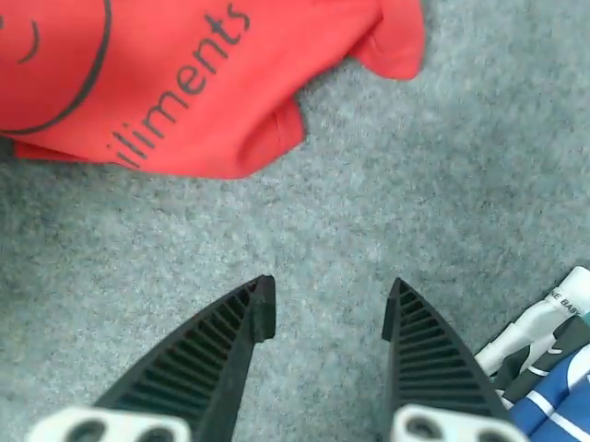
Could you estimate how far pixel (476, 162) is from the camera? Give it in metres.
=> Estimated at 0.235 m.
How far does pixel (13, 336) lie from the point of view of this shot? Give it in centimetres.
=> I'd estimate 23.2 cm.
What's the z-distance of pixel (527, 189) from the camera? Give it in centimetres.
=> Somewhere near 24.0 cm.
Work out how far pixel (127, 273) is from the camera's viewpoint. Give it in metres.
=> Somewhere near 0.231 m.
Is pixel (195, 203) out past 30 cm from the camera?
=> no
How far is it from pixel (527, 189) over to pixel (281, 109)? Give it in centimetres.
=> Straight line: 14.8 cm.
